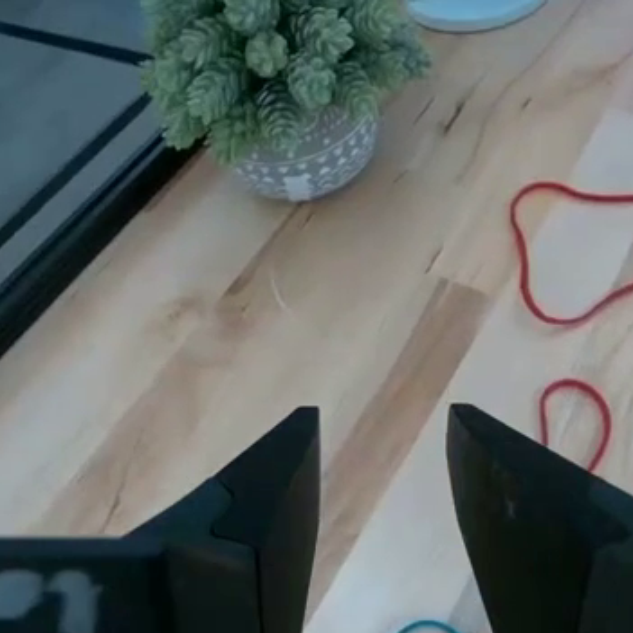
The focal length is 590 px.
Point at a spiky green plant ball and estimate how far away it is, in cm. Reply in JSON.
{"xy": [262, 62], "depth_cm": 24.5}
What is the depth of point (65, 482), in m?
0.273
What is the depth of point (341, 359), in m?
0.279
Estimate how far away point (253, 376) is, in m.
0.284
